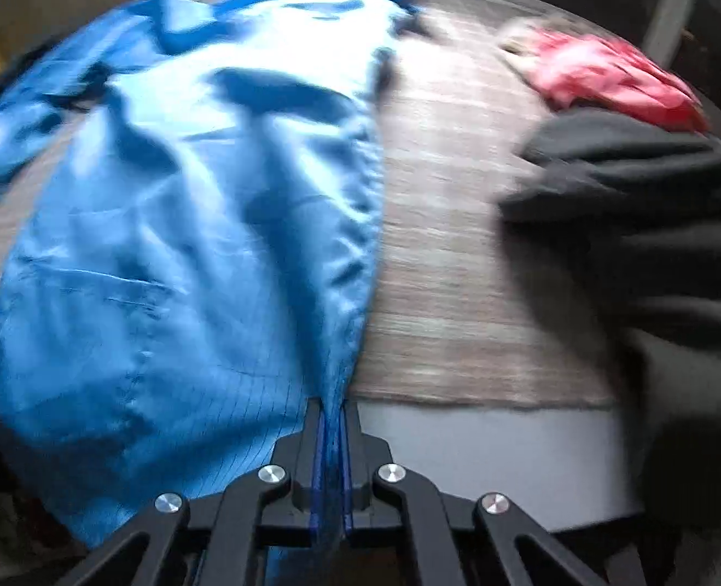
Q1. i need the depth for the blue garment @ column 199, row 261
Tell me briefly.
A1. 16.3cm from the camera.

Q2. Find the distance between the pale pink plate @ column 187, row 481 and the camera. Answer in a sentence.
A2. No pale pink plate in view, so I can't say.

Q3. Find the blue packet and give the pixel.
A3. I can't tell, because I don't see any blue packet.

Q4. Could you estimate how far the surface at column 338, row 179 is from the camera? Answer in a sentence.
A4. The surface at column 338, row 179 sits about 18.3cm away.

